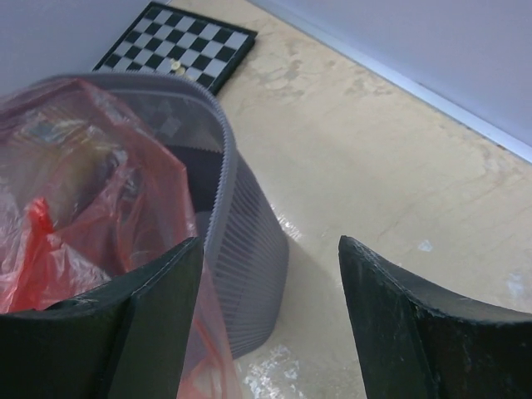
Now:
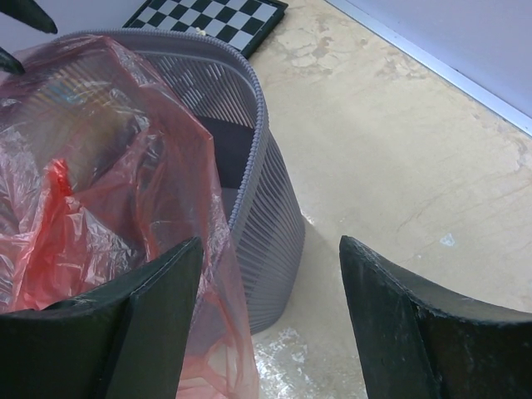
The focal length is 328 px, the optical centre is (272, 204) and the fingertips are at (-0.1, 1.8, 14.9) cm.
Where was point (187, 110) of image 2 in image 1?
[160, 143]
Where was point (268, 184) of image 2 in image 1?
[242, 206]
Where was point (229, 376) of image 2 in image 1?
[215, 397]
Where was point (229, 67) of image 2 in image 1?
[198, 102]
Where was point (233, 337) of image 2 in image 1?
[216, 359]
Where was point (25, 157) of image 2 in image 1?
[5, 199]
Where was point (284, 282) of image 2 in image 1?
[270, 299]
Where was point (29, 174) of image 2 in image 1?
[10, 215]
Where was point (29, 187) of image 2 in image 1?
[11, 228]
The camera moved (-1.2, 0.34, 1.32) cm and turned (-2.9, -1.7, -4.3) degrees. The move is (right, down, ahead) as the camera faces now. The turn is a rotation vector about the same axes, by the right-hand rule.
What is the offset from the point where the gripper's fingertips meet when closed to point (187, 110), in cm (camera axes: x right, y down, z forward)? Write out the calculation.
In image 1: (160, 143)
Lens distortion: small
With the camera's turn undone = (160, 143) rotated by (2.9, 1.7, 4.3) degrees = (175, 118)
Disparity in x = 175 - 187 = -12 px
Pixels from centre = 175 - 272 = -97 px
Depth = (focal length · move right - pixels from centre · move ahead) / disparity = (328 · (-1.2) - (-97) · 1.32) / (-12) = (-393.6 - (-128.04)) / (-12) = -265.56 / (-12) = 22.1 cm
Right of the camera = (x - centre x) · depth / focal length = (187 - 272) · 22.1 / 328 = -5.7 cm
Down from the camera = (y - centre y) · depth / focal length = (110 - 204) · 22.1 / 328 = -6.3 cm
Offset = (right, down, depth) - fingertips = (-5.7, -6.3, 22.1) - (-0.1, 1.8, 14.9) = (-5.6, -8.1, 7.2) cm
Between the fingers? no
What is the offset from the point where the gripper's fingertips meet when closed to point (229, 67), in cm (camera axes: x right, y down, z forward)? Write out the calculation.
In image 1: (198, 102)
Lens distortion: small
With the camera's turn undone = (198, 102) rotated by (2.9, 1.7, 4.3) degrees = (215, 79)
Disparity in x = 215 - 229 = -14 px
Pixels from centre = 215 - 272 = -57 px
Depth = (focal length · move right - pixels from centre · move ahead) / disparity = (328 · (-1.2) - (-57) · 1.32) / (-14) = (-393.6 - (-75.24)) / (-14) = -318.36 / (-14) = 22.7 cm
Right of the camera = (x - centre x) · depth / focal length = (229 - 272) · 22.7 / 328 = -3.0 cm
Down from the camera = (y - centre y) · depth / focal length = (67 - 204) · 22.7 / 328 = -9.5 cm
Offset = (right, down, depth) - fingertips = (-3.0, -9.5, 22.7) - (-0.1, 1.8, 14.9) = (-2.9, -11.3, 7.8) cm
Between the fingers? no
